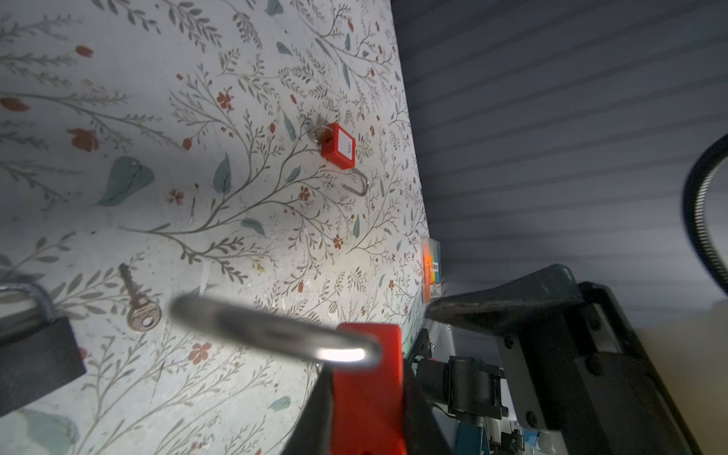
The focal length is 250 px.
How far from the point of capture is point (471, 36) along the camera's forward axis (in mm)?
557

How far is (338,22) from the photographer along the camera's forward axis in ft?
1.22

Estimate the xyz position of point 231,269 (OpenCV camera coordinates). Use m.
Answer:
(-0.105, 0.031, 0.204)

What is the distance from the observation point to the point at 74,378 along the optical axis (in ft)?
0.40

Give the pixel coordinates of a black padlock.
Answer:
(35, 355)

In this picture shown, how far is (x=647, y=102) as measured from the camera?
1.510ft

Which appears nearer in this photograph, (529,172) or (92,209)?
(92,209)

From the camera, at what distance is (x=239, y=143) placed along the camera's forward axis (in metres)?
0.22

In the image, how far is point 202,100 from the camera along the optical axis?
195mm

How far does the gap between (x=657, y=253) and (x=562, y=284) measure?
605 mm

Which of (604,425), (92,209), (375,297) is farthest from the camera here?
(375,297)

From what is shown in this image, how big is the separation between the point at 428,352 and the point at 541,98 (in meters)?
0.55

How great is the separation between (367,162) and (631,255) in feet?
1.90

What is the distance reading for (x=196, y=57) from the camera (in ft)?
0.64

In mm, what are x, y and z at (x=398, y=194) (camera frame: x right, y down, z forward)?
(70, -62, 511)

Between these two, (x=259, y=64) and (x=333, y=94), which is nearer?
(x=259, y=64)

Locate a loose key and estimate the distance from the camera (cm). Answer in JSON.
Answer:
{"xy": [139, 311], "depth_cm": 15.2}

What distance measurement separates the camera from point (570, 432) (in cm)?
13.7

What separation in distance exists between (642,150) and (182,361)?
2.456 feet
